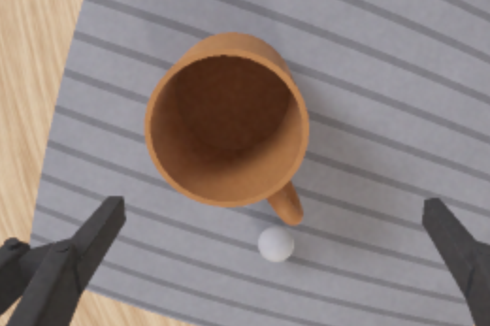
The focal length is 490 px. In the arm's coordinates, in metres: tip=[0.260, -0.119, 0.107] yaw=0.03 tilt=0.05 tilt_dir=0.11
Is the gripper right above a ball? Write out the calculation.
Ball: at (276, 244)
Where the gripper would land: (262, 98)
Gap right in the picture: about 0.009 m
Gap up in the picture: about -0.094 m
Picture right, in the arm's axes = (cos(yaw), sin(yaw)) = (cos(0.03), sin(0.03)) = (1.000, 0.030)
Picture up, in the arm's axes = (-sin(yaw), cos(yaw)) = (-0.030, 1.000)
Move = gap right * picture right + gap up * picture up = 0.009 * (1.000, 0.030) + (-0.094) * (-0.030, 1.000) = (0.012, -0.094) m
Goal = tip + move = (0.260, -0.119) + (0.012, -0.094) = (0.272, -0.213) m
Distance to move = sqrt(0.012^2 + (-0.094)^2) = 0.095 m
Lined up (within 0.02 m)? 0.095 >= 0.02, so no
